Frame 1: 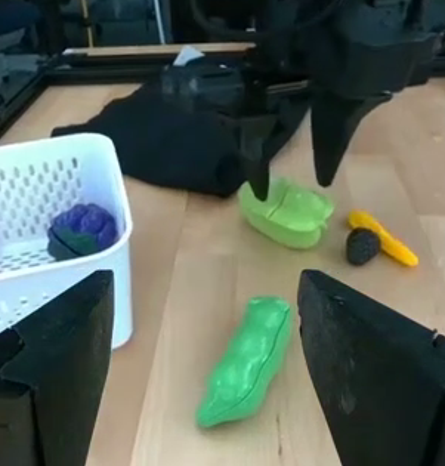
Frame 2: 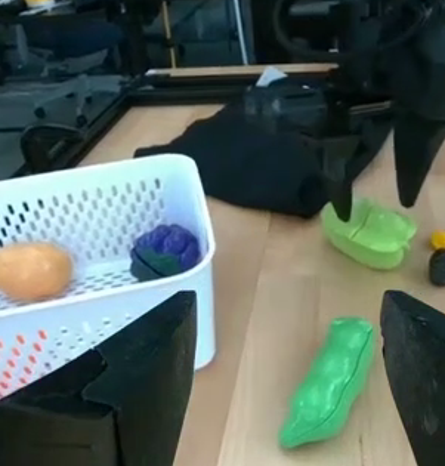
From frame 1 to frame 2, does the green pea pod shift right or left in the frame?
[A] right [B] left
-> [A] right
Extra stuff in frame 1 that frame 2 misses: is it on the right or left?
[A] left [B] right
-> [B] right
